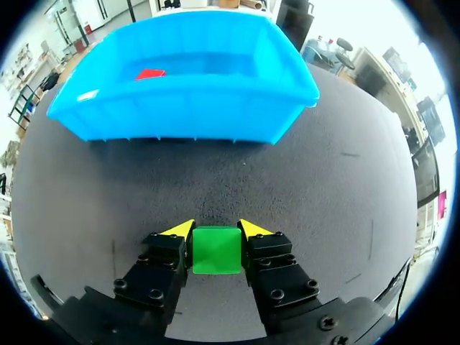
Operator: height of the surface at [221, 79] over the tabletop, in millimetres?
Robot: 70
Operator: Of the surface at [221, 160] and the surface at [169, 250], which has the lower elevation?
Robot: surface at [221, 160]
